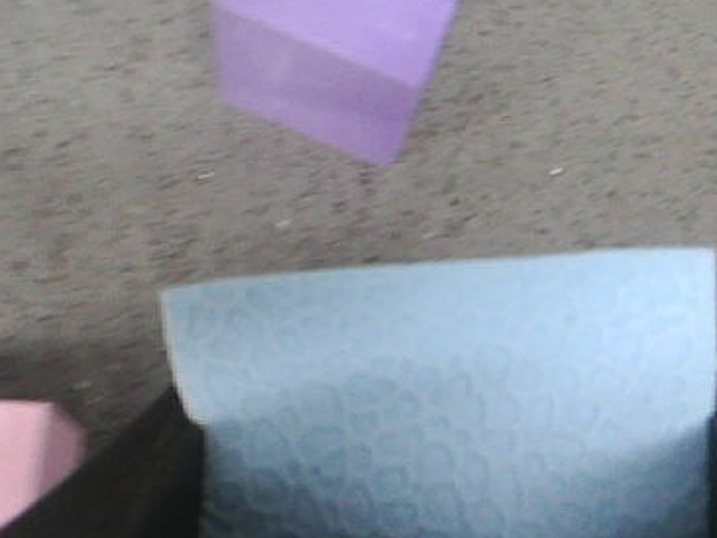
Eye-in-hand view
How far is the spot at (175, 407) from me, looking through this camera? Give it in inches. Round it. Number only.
4
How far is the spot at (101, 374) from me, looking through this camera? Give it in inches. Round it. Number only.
11
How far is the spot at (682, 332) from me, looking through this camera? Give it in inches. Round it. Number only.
4
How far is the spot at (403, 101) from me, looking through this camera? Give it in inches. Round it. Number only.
10
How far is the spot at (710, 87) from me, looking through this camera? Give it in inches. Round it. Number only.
13
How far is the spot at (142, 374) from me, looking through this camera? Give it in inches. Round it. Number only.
11
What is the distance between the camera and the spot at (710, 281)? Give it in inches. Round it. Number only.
4
